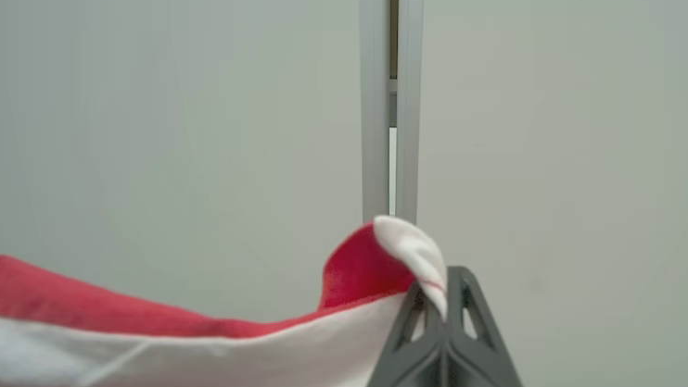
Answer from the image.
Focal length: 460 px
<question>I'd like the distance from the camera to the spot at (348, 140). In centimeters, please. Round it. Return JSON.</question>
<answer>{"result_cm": 67}</answer>
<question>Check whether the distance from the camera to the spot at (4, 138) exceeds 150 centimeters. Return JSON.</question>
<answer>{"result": false}</answer>
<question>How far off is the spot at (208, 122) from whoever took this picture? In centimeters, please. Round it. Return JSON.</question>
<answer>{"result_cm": 75}</answer>
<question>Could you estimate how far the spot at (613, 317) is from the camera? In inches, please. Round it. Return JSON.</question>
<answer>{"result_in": 22}</answer>
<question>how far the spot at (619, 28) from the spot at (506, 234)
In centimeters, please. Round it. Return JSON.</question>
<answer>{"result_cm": 29}</answer>
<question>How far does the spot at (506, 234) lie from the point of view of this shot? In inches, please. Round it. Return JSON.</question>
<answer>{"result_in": 24}</answer>
